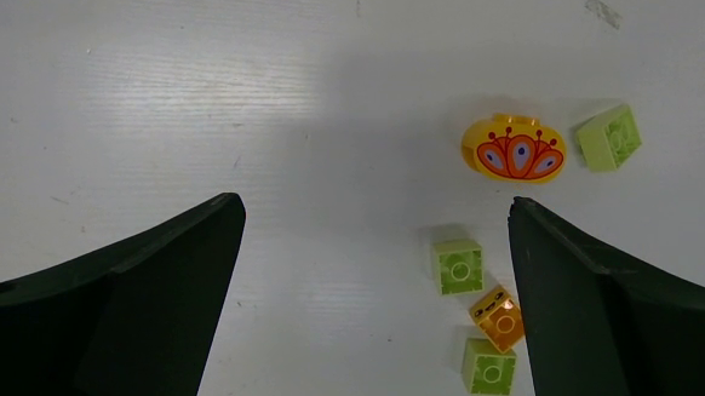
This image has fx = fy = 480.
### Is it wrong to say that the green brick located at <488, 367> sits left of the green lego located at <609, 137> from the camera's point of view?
no

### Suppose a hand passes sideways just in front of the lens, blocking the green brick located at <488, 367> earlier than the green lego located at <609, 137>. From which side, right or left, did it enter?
left

